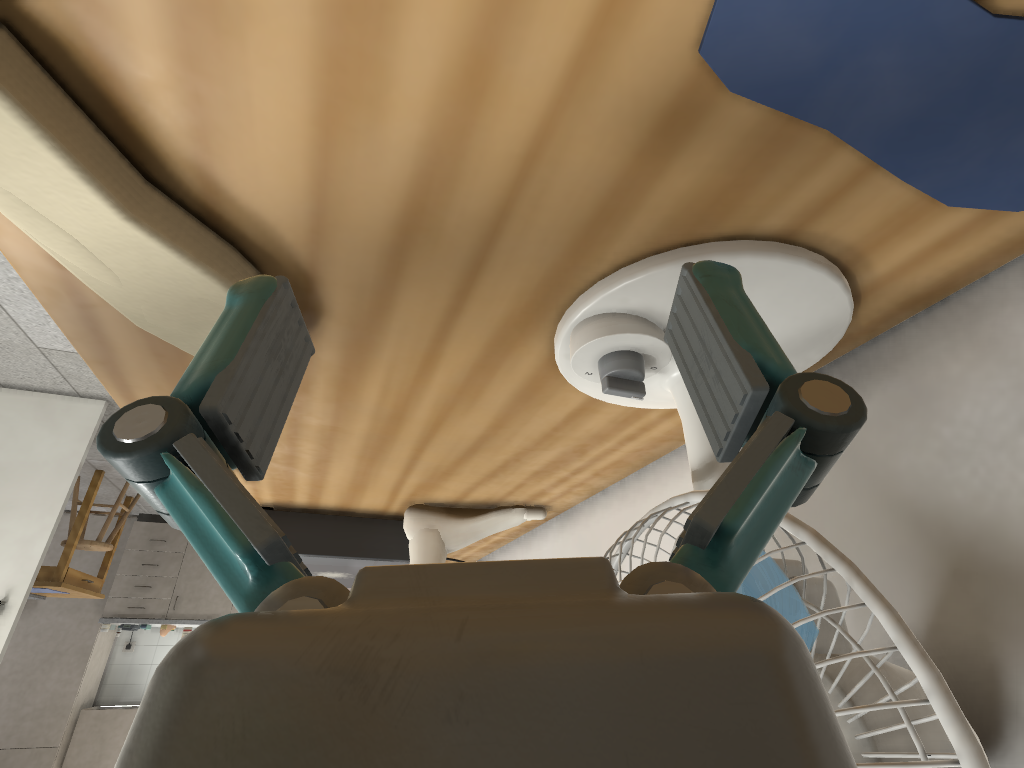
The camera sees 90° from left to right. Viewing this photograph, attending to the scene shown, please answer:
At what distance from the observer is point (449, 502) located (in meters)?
0.829

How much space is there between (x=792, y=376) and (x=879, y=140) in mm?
221

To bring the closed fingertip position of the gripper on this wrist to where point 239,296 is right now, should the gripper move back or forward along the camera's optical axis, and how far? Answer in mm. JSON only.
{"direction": "back", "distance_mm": 18}

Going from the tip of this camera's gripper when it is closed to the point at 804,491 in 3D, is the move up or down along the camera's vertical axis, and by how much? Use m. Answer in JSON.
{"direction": "down", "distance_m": 0.042}

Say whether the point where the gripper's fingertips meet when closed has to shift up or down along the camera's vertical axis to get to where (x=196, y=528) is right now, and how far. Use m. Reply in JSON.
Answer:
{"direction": "down", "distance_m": 0.044}

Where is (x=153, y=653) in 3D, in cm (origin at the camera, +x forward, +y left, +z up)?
(452.1, 316.1, -237.6)

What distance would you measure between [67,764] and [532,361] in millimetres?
5554

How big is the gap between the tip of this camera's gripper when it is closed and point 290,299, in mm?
49

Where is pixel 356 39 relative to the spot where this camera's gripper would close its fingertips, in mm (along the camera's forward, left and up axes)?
(72, 56, 118)

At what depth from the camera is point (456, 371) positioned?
0.447 metres

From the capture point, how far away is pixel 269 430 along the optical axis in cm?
11.5

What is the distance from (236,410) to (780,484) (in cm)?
10.1

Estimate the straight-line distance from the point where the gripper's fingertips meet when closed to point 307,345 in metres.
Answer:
0.049

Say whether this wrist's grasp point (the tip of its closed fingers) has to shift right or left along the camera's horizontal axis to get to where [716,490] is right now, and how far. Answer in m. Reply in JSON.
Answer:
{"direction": "right", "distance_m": 0.038}

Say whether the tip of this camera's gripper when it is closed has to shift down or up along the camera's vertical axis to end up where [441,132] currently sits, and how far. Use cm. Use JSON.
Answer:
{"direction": "up", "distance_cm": 9.9}

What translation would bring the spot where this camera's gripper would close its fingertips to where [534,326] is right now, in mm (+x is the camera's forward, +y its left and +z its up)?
(251, -23, 23)

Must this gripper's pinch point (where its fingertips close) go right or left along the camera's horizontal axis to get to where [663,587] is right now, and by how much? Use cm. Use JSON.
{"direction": "right", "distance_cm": 2.6}

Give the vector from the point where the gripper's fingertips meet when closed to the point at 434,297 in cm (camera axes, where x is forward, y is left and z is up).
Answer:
(22.0, 4.7, 3.9)

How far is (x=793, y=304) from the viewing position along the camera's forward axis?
1.065 ft

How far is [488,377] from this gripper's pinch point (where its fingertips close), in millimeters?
323
